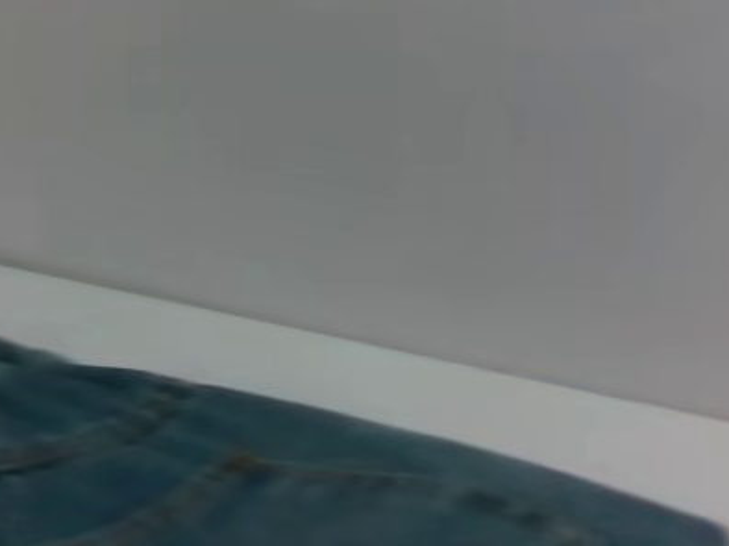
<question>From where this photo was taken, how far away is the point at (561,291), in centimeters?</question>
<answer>39.1</answer>
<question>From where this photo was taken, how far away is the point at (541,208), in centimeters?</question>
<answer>38.2</answer>
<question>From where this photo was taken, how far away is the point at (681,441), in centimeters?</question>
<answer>36.9</answer>
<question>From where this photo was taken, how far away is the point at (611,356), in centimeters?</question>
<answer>39.1</answer>
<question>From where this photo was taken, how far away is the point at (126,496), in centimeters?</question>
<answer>33.6</answer>
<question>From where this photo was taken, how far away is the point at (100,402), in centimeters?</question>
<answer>38.4</answer>
